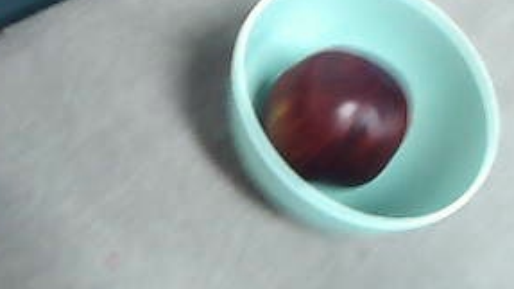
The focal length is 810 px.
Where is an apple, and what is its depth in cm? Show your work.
Pixel: (337, 113)
Opposite edges: (288, 68), (385, 165)
Apparent size = sqrt((385 - 288)**2 + (165 - 68)**2) = 137 px
Real size ~ 5.9 cm
Distance = focal length * real size / apparent size = 810 * 5.9 / 137 = 34.9 cm
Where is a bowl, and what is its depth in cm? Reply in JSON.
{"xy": [360, 13], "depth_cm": 38.4}
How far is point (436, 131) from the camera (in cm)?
38.3
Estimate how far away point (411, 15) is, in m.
0.377
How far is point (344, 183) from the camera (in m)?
0.355
